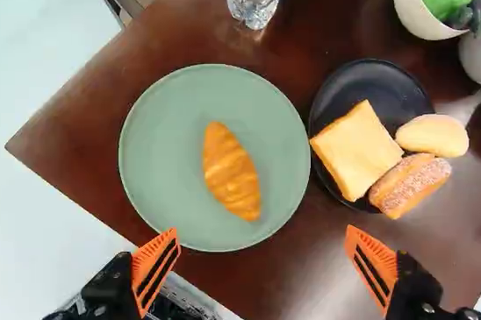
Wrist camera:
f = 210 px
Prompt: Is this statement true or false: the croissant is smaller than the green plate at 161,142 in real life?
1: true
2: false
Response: 1

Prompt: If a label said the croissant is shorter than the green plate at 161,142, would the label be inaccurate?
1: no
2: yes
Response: 1

